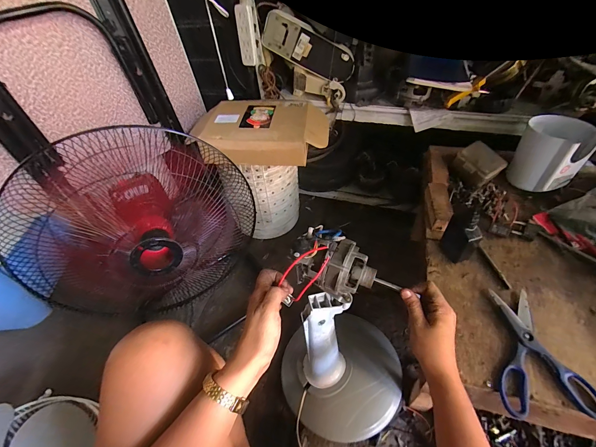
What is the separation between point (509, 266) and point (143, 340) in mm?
628

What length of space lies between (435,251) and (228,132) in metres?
0.552

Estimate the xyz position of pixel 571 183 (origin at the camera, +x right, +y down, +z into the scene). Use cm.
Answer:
(61.6, -8.9, 61.7)

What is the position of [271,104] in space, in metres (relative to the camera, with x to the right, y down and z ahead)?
(-0.075, -0.339, 0.797)

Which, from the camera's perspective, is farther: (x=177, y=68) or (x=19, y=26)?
(x=177, y=68)

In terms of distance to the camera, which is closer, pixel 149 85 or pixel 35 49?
pixel 35 49

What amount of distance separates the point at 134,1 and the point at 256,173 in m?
0.501

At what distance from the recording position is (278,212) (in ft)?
3.058

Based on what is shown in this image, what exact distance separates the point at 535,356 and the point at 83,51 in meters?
1.089

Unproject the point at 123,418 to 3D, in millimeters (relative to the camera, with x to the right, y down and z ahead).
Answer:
(-190, 212, 305)

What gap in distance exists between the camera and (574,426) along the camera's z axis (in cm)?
40.9

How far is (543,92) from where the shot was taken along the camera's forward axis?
2.403 feet

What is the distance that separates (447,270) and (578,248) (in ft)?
0.879

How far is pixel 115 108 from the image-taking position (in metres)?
0.763

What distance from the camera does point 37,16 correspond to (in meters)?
0.594

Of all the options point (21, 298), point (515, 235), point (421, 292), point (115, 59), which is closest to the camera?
point (421, 292)

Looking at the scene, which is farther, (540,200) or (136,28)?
(136,28)

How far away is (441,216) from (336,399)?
1.557 ft

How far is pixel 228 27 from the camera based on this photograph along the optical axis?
0.753m

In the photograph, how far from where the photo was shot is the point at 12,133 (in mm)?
628

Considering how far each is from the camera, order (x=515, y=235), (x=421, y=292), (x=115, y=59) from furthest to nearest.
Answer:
(x=115, y=59) → (x=515, y=235) → (x=421, y=292)

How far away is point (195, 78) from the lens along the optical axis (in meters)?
0.893

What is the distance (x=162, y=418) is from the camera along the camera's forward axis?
0.314m
